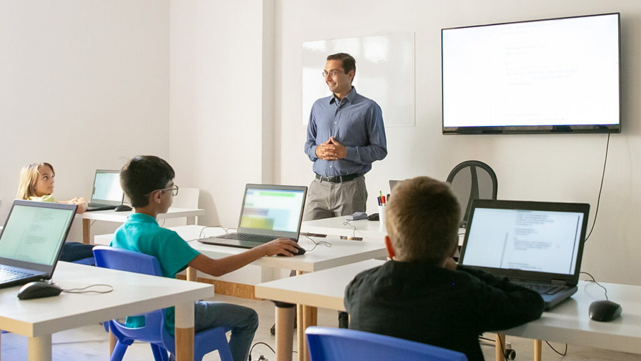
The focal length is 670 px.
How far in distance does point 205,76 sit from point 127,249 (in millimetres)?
3660

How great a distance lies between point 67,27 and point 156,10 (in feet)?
3.05

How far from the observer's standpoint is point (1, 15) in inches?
193

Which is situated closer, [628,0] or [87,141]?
[628,0]

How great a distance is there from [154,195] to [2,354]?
2.00 meters

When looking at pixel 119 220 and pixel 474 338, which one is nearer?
pixel 474 338

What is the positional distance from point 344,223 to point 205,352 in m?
1.47

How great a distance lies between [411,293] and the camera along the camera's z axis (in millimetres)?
1483

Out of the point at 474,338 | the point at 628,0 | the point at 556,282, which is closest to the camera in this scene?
the point at 474,338

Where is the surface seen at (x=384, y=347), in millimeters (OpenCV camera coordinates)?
(121, 317, 1271)

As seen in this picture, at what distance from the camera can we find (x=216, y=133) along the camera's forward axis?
588cm

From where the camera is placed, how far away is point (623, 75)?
158 inches

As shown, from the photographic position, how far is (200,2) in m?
5.94

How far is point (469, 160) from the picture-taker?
4344 millimetres

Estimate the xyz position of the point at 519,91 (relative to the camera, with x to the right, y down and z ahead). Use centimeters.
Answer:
(128, -57, 430)

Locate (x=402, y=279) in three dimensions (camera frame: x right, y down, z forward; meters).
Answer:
(0.18, 0.22, 1.50)

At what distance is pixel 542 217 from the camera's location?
1985 millimetres

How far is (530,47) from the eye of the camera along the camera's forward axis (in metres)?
4.24

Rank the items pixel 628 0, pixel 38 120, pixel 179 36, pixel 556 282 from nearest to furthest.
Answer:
pixel 556 282, pixel 628 0, pixel 38 120, pixel 179 36

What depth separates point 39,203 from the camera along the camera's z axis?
2.28 meters

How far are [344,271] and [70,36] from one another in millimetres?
4022

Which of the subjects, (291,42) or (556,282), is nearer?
(556,282)

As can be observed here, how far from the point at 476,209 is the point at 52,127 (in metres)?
4.13
